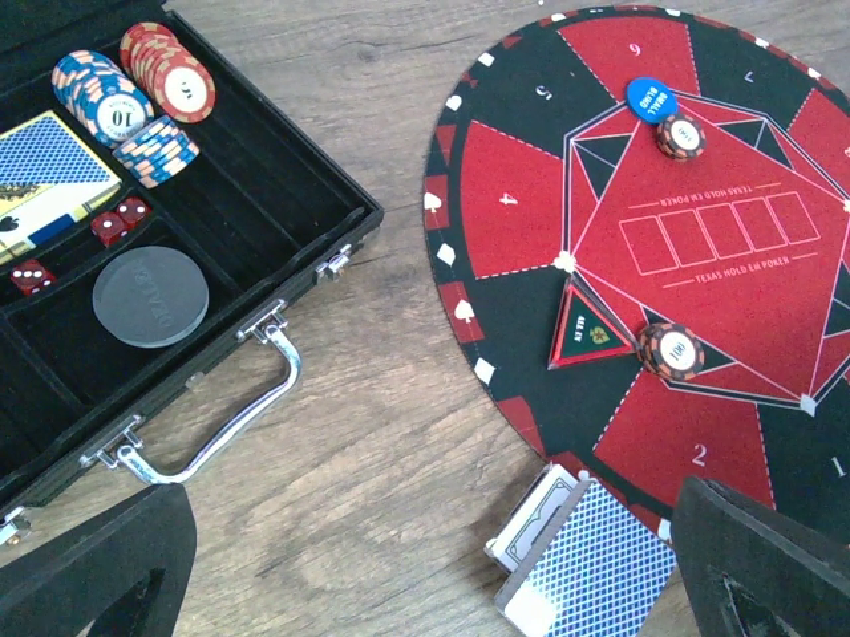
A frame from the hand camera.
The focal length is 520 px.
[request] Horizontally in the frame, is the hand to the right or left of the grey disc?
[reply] right
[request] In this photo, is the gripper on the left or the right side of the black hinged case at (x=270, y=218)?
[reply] right
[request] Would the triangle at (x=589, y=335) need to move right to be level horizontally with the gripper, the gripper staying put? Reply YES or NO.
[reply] NO.
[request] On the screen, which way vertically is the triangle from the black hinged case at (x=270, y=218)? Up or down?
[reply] down
